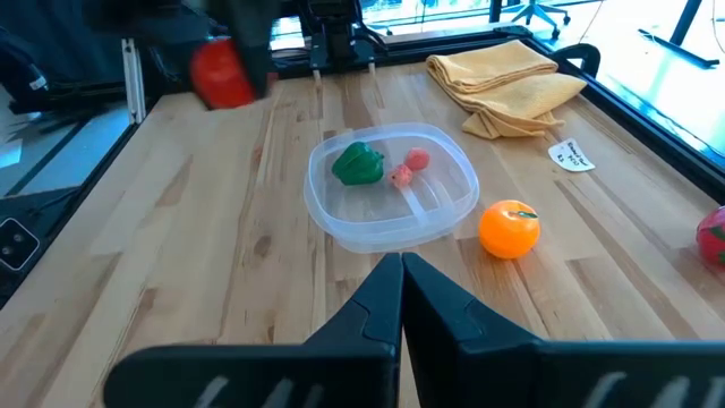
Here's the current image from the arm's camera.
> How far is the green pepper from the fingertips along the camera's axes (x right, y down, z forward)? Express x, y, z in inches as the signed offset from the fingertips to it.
-0.6, -2.6, 12.1
